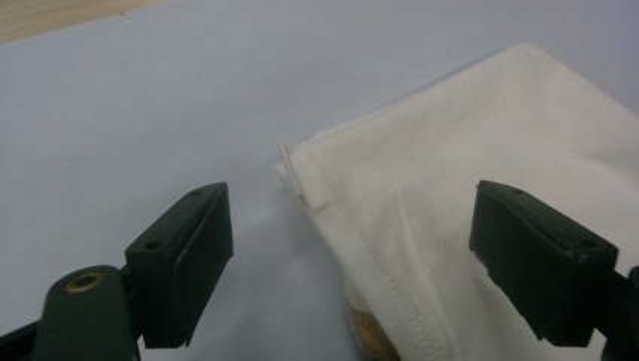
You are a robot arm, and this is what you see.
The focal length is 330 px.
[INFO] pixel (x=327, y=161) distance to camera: 4.0 inches
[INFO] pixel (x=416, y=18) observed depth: 7.1 inches
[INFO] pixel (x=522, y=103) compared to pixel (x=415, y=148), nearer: Pixel (x=415, y=148)
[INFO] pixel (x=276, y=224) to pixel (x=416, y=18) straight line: 5.5 inches
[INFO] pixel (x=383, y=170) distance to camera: 4.1 inches
